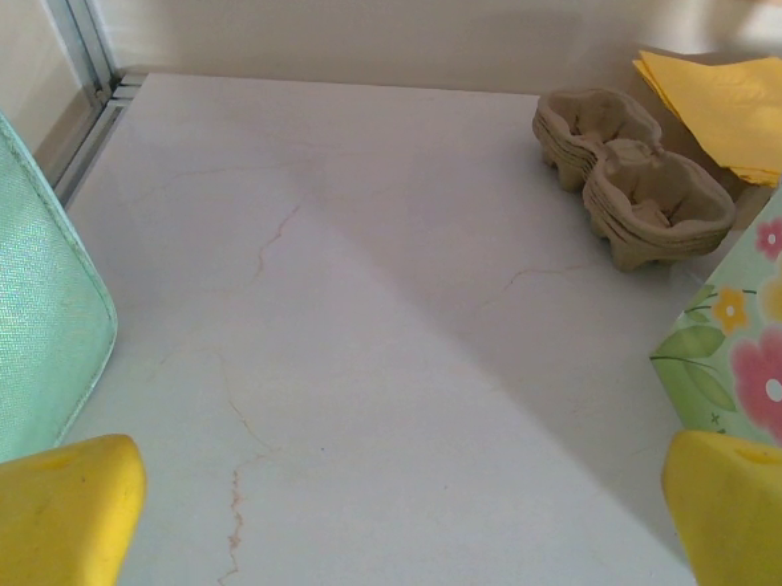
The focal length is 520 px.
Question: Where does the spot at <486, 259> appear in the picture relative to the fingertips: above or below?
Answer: In the picture, the spot at <486, 259> is above the fingertips.

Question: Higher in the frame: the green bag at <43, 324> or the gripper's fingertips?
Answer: The green bag at <43, 324> is higher in the frame.

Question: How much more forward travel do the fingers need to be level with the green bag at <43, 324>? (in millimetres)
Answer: The remaining forward travel before the fingers are even with the green bag at <43, 324> is 169 mm.

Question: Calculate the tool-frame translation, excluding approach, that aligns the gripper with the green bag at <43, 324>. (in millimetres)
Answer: The in-plane displacement from the gripper axis to the green bag at <43, 324> amounts to 193 mm left and 78 mm down.

